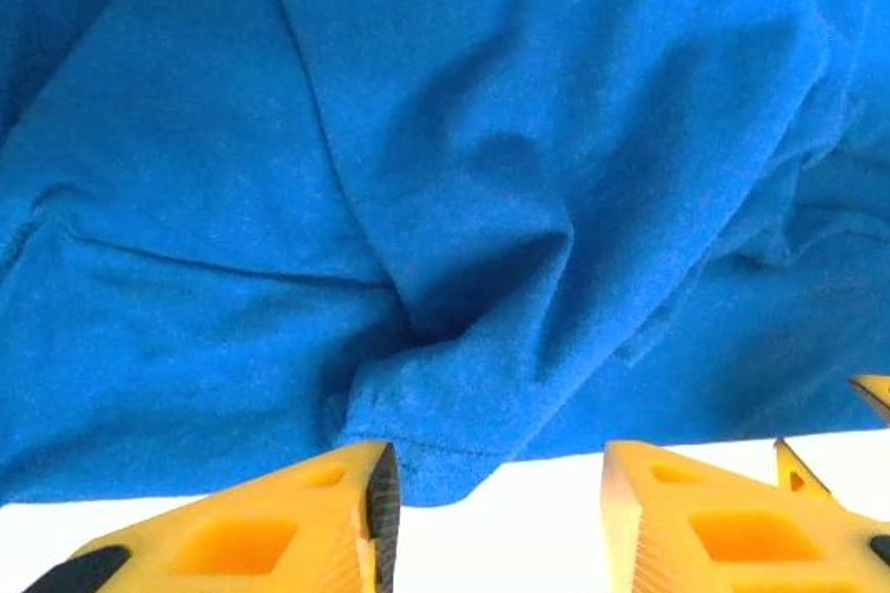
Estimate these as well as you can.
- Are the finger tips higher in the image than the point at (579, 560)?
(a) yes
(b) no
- (a)
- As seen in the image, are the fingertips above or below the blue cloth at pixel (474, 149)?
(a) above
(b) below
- (b)
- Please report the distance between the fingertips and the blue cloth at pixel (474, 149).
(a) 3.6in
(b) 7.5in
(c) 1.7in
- (a)
